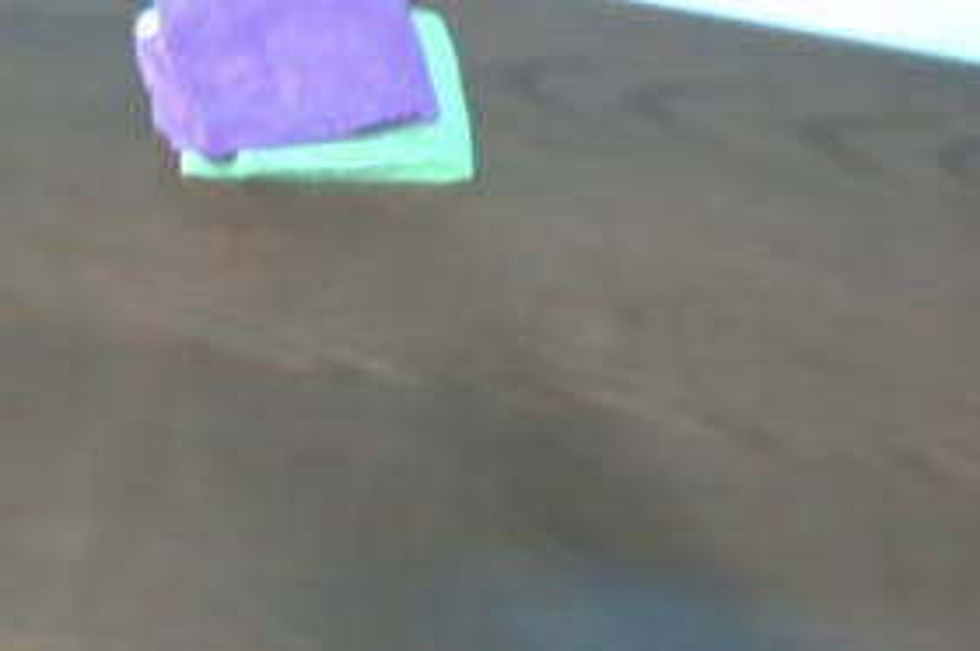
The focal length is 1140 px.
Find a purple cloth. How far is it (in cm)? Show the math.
Position in the image: (285, 61)
Endpoints: (147, 84), (410, 23)
Apparent size = √((410 − 147)² + (84 − 23)²) = 270 px
True size ≈ 15.4 cm
Depth = focal length × true size / apparent size = 1140 × 15.4 / 270 = 65.0 cm
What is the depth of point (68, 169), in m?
0.650
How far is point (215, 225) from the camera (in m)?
0.638
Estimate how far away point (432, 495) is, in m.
0.562
